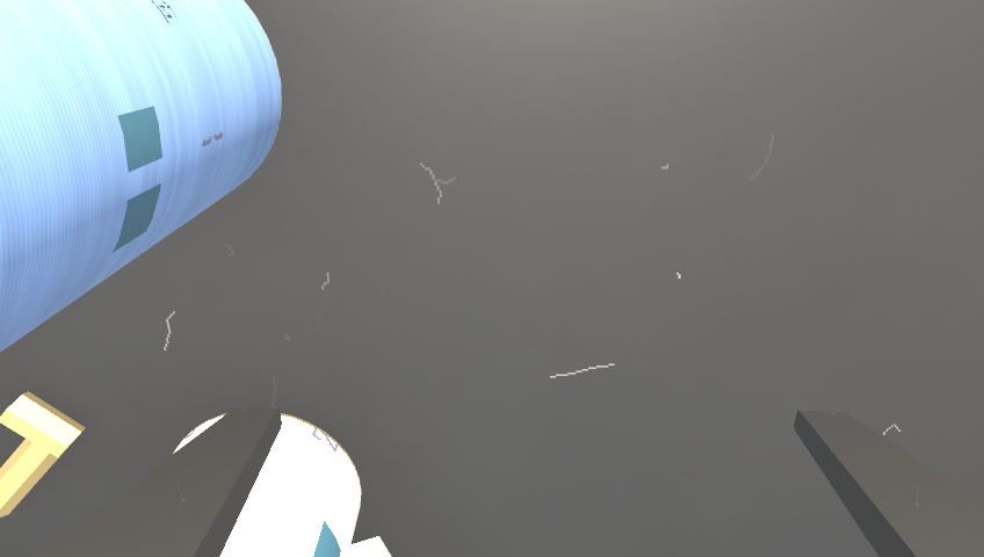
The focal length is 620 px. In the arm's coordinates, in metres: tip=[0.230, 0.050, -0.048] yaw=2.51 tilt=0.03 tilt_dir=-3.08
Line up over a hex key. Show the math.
Hex key: pixel (37, 448)
Where the gripper would land: (520, 299)
Offset right in the image ≈ -0.126 m
Offset up in the image ≈ -0.039 m
Image right, in the arm's axes = (cos(yaw), sin(yaw)) = (cos(2.51), sin(2.51)) = (-0.807, 0.590)
Image up, in the arm's axes = (-sin(yaw), cos(yaw)) = (-0.590, -0.807)
Move = offset right × image right + offset up × image up = -0.126 × (-0.807, 0.590) + (-0.039) × (-0.590, -0.807) = (0.125, -0.043) m
Target = tip + move = (0.230, 0.050) + (0.125, -0.043) = (0.355, 0.007) m
Distance to move = √(0.125² + (-0.043)²) = 0.132 m
Lined up to begin with (within 0.02 m)? 0.132 ≥ 0.02, so no
